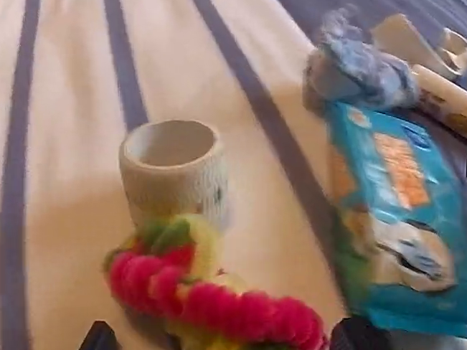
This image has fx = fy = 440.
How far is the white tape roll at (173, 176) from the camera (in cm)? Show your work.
True size ~ 3.1 cm
Edge pixels: (121, 176), (227, 176)
Size in pixels = 227 - 121 = 106 px
Distance from the camera = focal length * true size / size in pixels = 440 * 3.1 / 106 = 12.9 cm
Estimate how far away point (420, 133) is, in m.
0.155
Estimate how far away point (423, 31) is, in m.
0.247
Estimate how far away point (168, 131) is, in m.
0.138
